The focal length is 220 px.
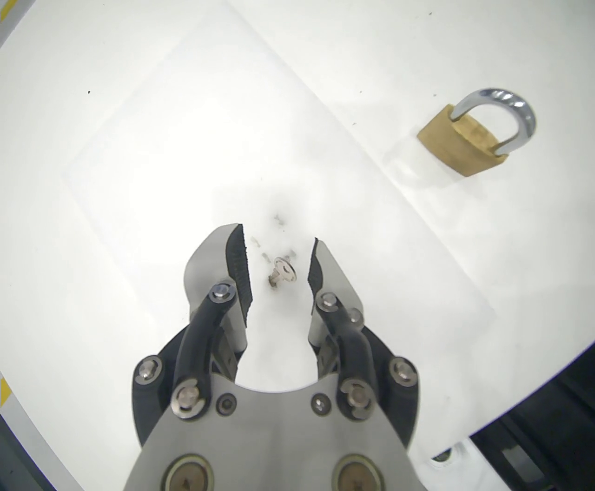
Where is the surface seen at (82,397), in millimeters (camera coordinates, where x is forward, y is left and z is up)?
(200, 195, -146)

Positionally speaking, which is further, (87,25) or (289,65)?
(87,25)

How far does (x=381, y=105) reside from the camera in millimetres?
152

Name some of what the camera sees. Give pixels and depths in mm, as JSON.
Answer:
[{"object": "thin pale mat", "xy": [185, 138], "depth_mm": 172}, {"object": "lock", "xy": [466, 141], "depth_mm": 119}, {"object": "small silver key", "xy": [283, 271], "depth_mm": 163}]

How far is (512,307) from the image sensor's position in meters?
0.15

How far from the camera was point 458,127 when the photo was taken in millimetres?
118

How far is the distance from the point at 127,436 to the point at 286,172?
0.28 meters

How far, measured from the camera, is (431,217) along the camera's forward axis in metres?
0.15

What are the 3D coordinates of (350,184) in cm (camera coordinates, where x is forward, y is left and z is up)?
(15.7, -4.9, 4.5)

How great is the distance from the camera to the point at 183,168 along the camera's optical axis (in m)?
0.17

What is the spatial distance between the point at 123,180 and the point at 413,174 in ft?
0.74

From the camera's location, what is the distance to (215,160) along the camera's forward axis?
0.17 m

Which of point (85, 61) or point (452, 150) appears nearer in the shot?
point (452, 150)

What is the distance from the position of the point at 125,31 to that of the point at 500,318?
378 mm

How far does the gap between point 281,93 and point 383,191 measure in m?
0.10

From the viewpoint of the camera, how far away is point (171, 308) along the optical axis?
181 mm

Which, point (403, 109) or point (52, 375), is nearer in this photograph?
point (403, 109)

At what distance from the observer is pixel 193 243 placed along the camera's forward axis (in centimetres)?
17.6
